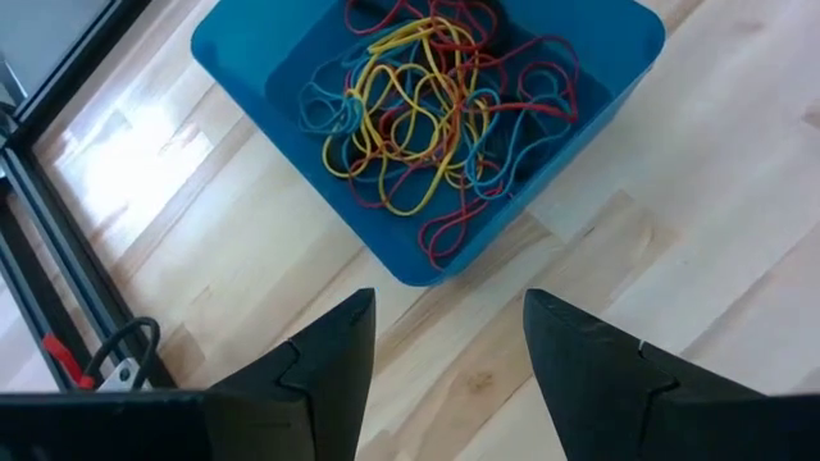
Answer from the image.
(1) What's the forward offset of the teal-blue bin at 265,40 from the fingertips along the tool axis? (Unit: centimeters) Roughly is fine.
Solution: Roughly 27 cm
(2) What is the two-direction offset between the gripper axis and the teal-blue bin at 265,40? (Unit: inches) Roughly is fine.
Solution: Left by 5 in and up by 4 in
